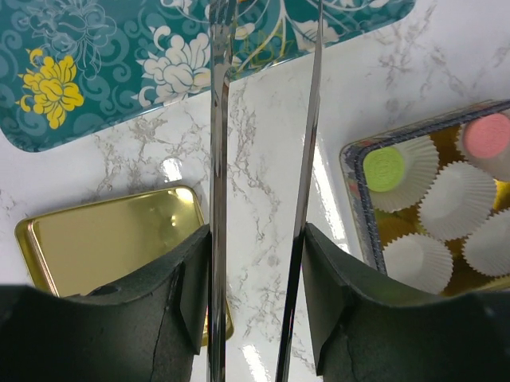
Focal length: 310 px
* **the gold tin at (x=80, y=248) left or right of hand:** left
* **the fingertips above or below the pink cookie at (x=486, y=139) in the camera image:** below
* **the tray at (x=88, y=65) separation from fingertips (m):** 0.229
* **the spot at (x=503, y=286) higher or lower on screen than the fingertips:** lower
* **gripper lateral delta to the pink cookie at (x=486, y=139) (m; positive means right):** 0.220
